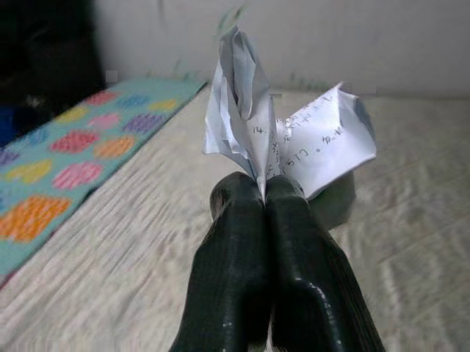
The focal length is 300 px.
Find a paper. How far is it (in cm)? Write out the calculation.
Pixel: (313, 146)
Endpoints: (211, 91), (352, 169)
Size in the image = sqrt((352 - 211)^2 + (169 - 91)^2) = 161 px
Actual size ≈ 6.3 cm
Depth = focal length * actual size / size in the image = 300 * 6.3 / 161 = 11.7 cm
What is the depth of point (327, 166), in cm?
12.1
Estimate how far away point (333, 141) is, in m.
0.124
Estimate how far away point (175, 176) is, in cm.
79.6
